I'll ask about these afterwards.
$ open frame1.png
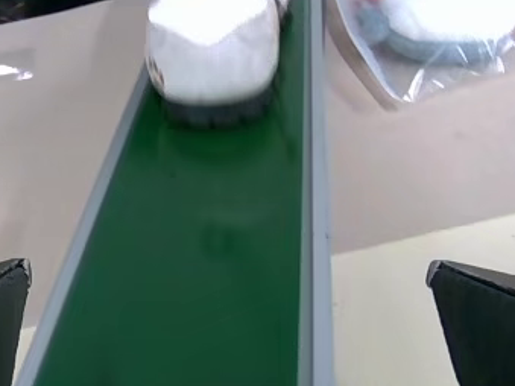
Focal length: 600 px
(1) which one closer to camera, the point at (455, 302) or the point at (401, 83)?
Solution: point at (455, 302)
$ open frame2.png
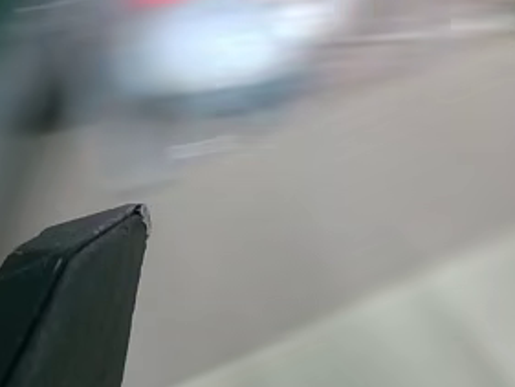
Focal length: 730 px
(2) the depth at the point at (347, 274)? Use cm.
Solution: 27.6
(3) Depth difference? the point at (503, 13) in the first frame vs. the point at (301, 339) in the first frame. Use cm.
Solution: 25.7
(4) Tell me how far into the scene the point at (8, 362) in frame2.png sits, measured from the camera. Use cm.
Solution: 6.6
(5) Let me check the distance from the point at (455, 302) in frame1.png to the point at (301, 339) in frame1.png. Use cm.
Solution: 6.5
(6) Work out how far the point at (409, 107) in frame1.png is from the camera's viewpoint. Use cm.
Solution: 39.6
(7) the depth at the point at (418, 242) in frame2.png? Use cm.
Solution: 28.2
